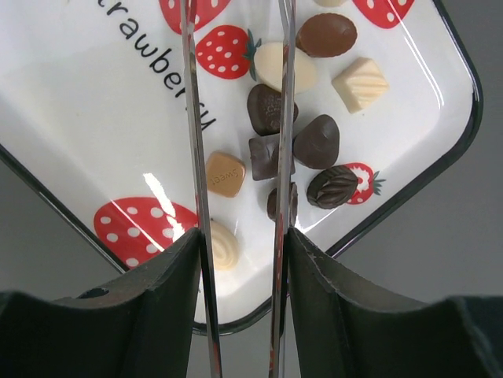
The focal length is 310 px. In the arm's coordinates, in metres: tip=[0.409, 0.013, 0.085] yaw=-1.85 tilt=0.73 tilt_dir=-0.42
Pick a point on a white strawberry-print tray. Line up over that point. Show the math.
White strawberry-print tray: pixel (94, 118)
Spot straight below the gripper: (233, 207)
Gap right in the picture ≈ -0.086 m
Gap up in the picture ≈ 0.057 m
Picture right, in the arm's axes = (cos(yaw), sin(yaw)) = (cos(-1.85), sin(-1.85)) = (-0.276, -0.961)
Picture up, in the arm's axes = (-sin(yaw), cos(yaw)) = (0.961, -0.276)
Move = gap right × picture right + gap up × picture up = -0.086 × (-0.276, -0.961) + 0.057 × (0.961, -0.276) = (0.079, 0.067) m
New position = tip + move = (0.409, 0.013) + (0.079, 0.067) = (0.488, 0.080) m
Length of the move = √(0.079² + 0.067²) = 0.104 m
Lined up before the move (within 0.02 m)? 0.104 ≥ 0.02, so no
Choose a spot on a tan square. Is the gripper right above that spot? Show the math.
Tan square: pixel (225, 173)
Spot straight below the gripper: (233, 207)
Gap right in the picture ≈ -0.006 m
Gap up in the picture ≈ 0.023 m
Picture right, in the arm's axes = (cos(yaw), sin(yaw)) = (cos(-1.85), sin(-1.85)) = (-0.276, -0.961)
Picture up, in the arm's axes = (-sin(yaw), cos(yaw)) = (0.961, -0.276)
Move = gap right × picture right + gap up × picture up = -0.006 × (-0.276, -0.961) + 0.023 × (0.961, -0.276) = (0.024, -0.001) m
New position = tip + move = (0.409, 0.013) + (0.024, -0.001) = (0.433, 0.012) m
Length of the move = √(0.024² + (-0.001)²) = 0.024 m
Lined up (within 0.02 m)? 0.024 ≥ 0.02, so no
